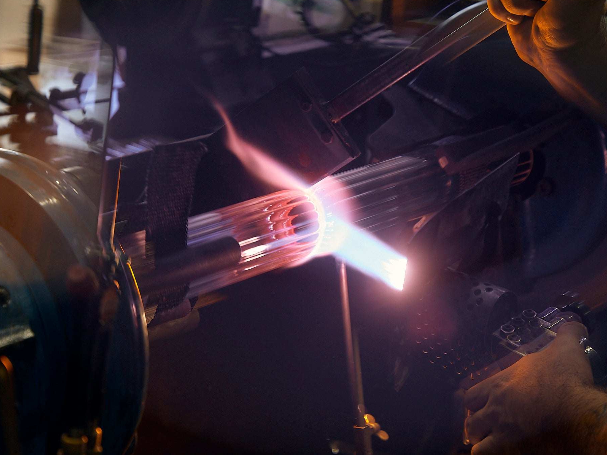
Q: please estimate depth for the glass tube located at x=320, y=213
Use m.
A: Somewhere near 0.691 m.
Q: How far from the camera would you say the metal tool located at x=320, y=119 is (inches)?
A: It's 25.5 in away.
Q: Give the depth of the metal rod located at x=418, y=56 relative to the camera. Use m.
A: The metal rod located at x=418, y=56 sits about 0.666 m away.
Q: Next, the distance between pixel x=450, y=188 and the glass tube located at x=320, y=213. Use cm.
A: About 21.7 cm.
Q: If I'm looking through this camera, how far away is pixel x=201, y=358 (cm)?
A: 95.9 cm, roughly.
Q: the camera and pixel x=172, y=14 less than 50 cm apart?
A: no
